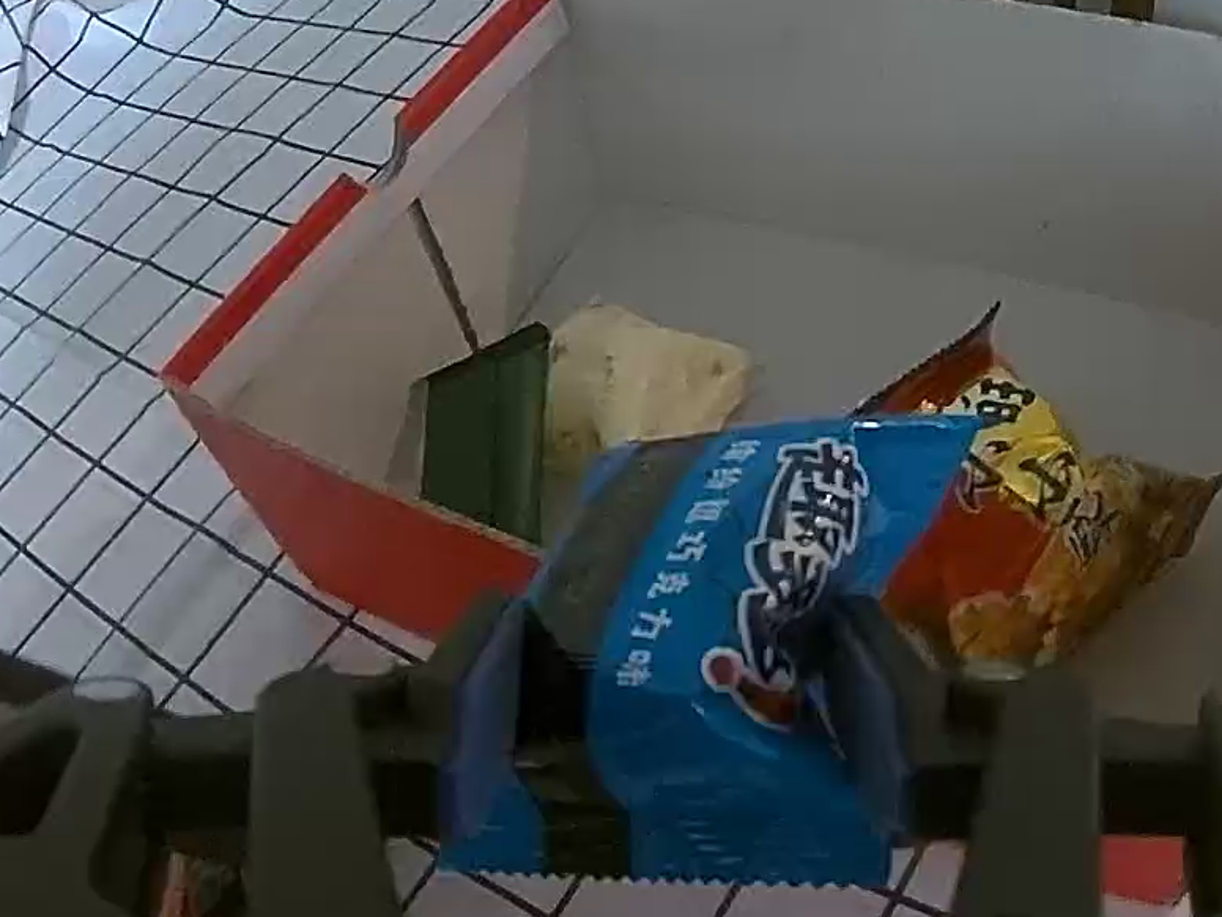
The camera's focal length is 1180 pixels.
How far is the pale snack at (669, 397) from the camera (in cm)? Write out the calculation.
True size ≈ 6.2 cm
Opposite edges: (549, 390), (740, 402)
Size in the image = sqrt((740 - 549)^2 + (402 - 390)^2) = 191 px
Depth = focal length * true size / size in the image = 1180 * 6.2 / 191 = 38.3 cm
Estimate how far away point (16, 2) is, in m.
0.663
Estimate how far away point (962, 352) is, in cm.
32.4
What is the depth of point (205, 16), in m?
0.672
